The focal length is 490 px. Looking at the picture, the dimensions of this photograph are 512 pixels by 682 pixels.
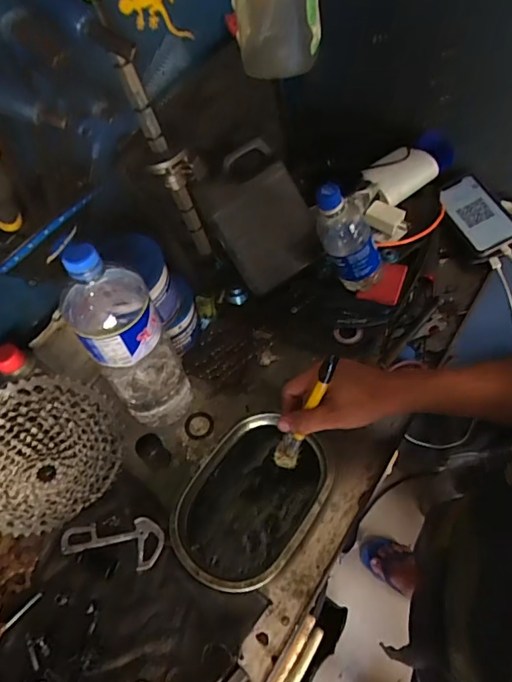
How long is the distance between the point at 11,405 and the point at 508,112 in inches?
31.55

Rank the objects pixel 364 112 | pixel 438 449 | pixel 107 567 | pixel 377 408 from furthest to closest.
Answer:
1. pixel 438 449
2. pixel 364 112
3. pixel 107 567
4. pixel 377 408

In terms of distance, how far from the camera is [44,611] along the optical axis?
558mm

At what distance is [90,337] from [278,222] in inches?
12.36

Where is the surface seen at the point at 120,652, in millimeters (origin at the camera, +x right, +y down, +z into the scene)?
(-147, 338, 526)

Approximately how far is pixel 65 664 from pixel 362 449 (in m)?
0.42

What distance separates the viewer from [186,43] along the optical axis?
618mm

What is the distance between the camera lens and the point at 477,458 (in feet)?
3.62

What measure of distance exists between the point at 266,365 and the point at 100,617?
1.223 feet

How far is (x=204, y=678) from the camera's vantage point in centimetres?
50.9

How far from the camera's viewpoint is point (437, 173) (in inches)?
30.46

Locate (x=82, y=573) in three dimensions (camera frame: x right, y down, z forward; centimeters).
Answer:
(-20.6, 27.6, 57.8)

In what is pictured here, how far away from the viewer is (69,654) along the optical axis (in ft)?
1.73

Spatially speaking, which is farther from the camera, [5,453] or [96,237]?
[96,237]

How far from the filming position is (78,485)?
1.953 ft

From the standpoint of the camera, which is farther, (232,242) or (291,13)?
(232,242)

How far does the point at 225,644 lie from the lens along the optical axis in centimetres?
51.6

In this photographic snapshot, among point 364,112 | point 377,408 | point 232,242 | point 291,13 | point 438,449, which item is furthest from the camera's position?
point 438,449

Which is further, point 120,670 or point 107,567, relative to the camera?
point 107,567

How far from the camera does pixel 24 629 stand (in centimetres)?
55.2

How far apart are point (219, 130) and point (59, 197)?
322mm

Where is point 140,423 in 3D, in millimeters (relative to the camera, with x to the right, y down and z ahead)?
(-158, 112, 665)

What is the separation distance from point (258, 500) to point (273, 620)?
0.429 ft
